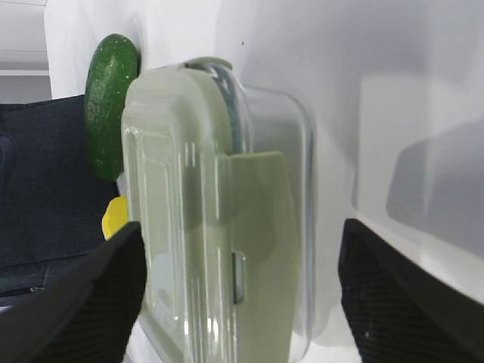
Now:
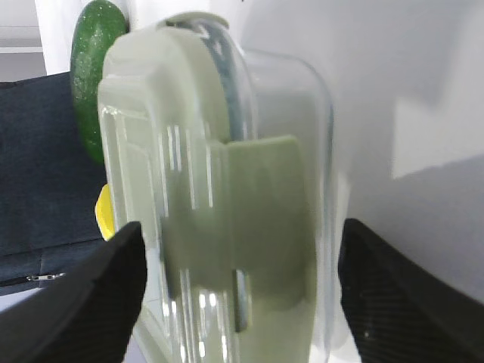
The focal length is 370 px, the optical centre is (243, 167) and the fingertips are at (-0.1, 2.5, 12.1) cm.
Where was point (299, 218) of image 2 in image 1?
[285, 216]
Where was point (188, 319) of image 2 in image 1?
[196, 296]
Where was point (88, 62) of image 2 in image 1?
[102, 88]
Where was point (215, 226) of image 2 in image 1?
[220, 220]
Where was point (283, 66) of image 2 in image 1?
[274, 100]
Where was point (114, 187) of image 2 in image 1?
[131, 194]
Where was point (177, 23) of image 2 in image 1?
[193, 65]
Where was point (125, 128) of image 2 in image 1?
[143, 144]
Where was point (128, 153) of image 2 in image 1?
[147, 165]
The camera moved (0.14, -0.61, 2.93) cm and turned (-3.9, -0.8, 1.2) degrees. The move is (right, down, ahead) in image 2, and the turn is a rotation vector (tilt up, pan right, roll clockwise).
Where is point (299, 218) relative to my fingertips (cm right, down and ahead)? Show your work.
In image 1: (285, 216)
Lens distortion: small
Corrected for the turn = (285, 216) rotated by (3.9, 0.8, -1.2) degrees = (291, 190)
Parallax in y = 190 - 218 = -28 px
Pixels from centre = 190 - 167 = 23 px
Depth = (focal length · move down - pixels from centre · move ahead) / parallax = (370 · (-0.61) - 23 · 2.93) / (-28) = (-225.7 - 67.39) / (-28) = -293.09 / (-28) = 10.5 cm
Right of the camera = (x - centre x) · depth / focal length = (299 - 243) · 10.5 / 370 = 1.6 cm
Down from the camera = (y - centre y) · depth / focal length = (218 - 167) · 10.5 / 370 = 1.4 cm
From the fingertips = (right, down, depth) - fingertips = (1.6, 1.4, 10.5) - (-0.1, 2.5, 12.1) = (1.7, -1.1, -1.6) cm
Between the fingers? maybe
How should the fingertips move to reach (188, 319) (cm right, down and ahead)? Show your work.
In image 1: (196, 296)
Lens distortion: small
Corrected for the turn = (196, 296) rotated by (3.9, 0.8, -1.2) degrees = (205, 269)
Parallax in y = 269 - 319 = -50 px
Pixels from centre = 269 - 167 = 102 px
Depth = (focal length · move down - pixels from centre · move ahead) / parallax = (370 · (-0.61) - 102 · 2.93) / (-50) = (-225.7 - 298.86) / (-50) = -524.56 / (-50) = 10.5 cm
Right of the camera = (x - centre x) · depth / focal length = (188 - 243) · 10.5 / 370 = -1.6 cm
Down from the camera = (y - centre y) · depth / focal length = (319 - 167) · 10.5 / 370 = 4.3 cm
From the fingertips = (right, down, depth) - fingertips = (-1.6, 4.3, 10.5) - (-0.1, 2.5, 12.1) = (-1.5, 1.8, -1.6) cm
Between the fingers? yes
